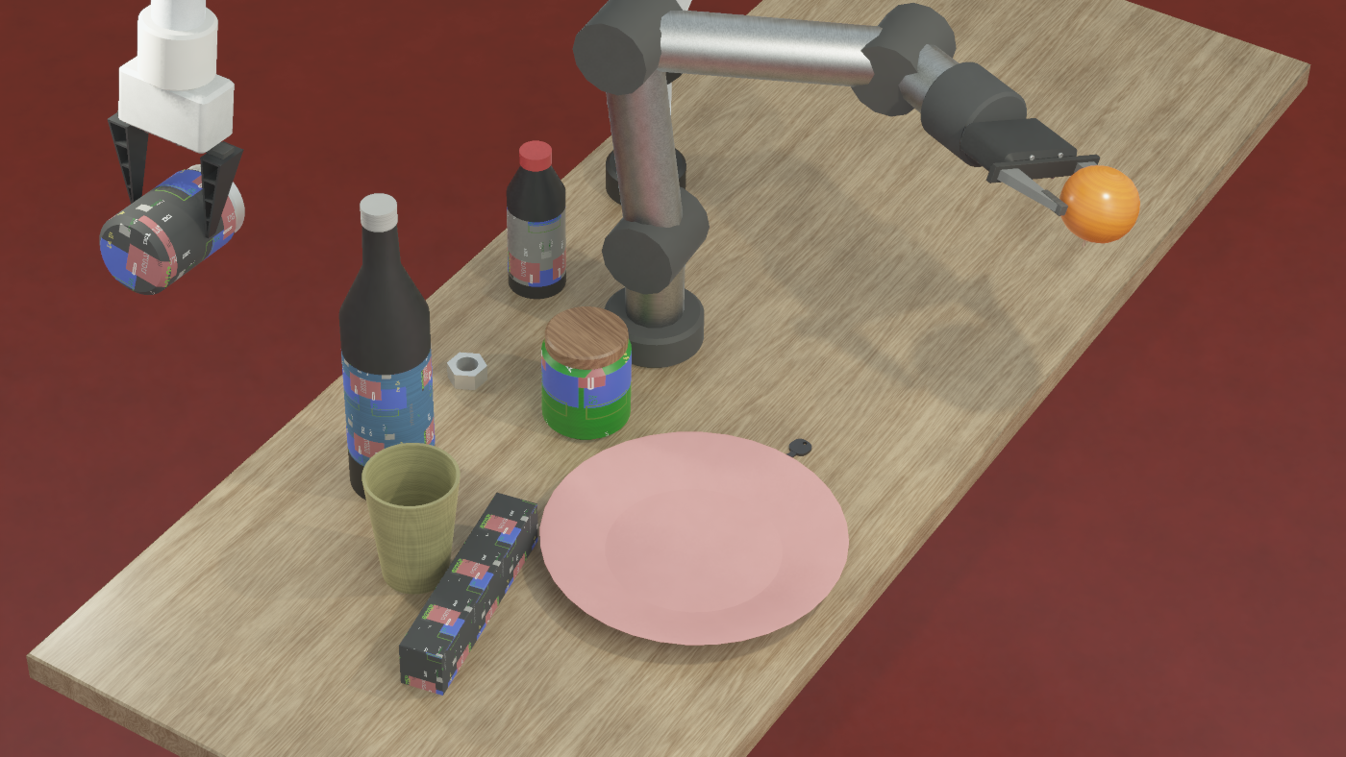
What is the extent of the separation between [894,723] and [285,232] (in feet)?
3.754

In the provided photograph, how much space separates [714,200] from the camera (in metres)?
2.961

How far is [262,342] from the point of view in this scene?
12.386 ft

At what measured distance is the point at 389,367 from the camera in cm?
251.4

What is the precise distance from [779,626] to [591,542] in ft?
0.637

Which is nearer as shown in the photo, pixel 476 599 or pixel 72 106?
pixel 476 599

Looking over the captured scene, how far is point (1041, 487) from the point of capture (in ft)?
11.810

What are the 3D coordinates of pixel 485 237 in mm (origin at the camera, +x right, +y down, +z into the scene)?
(-247, -185, 3947)

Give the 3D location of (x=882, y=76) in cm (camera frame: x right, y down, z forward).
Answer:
(18.1, -26.2, 260.6)

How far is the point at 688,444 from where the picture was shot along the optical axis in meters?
2.658

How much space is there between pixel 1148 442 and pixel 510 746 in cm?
146.3

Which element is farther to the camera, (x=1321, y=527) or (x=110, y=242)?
(x=1321, y=527)

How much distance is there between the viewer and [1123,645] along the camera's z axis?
11.161ft

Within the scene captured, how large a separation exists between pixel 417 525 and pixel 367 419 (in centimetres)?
13.1

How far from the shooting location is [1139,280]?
291.1 centimetres

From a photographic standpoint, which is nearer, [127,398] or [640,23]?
[640,23]

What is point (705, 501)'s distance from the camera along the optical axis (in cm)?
262.3
